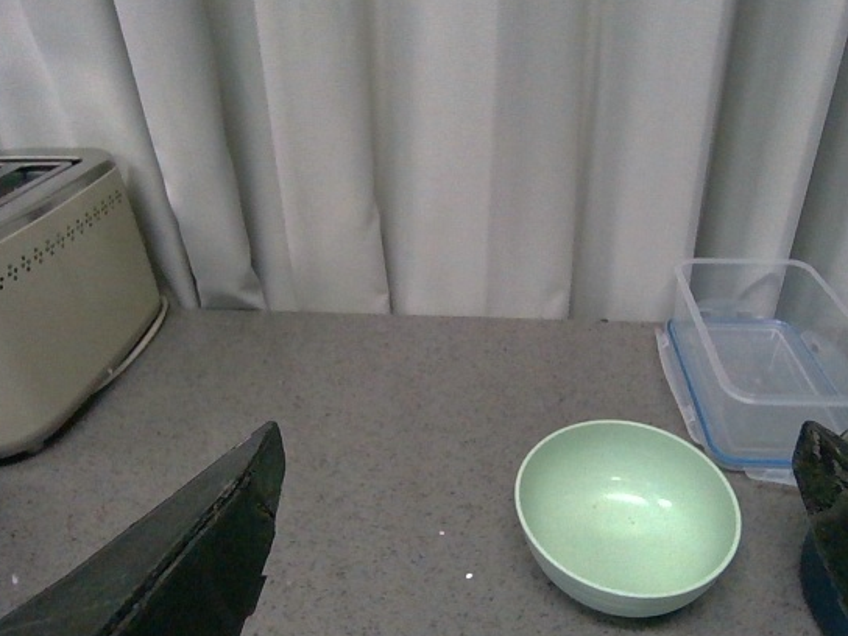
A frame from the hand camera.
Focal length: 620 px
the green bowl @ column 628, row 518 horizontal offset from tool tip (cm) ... right 9.6
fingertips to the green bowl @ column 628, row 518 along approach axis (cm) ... 21.8
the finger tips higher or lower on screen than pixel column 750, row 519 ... higher
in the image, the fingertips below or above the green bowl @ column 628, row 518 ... above
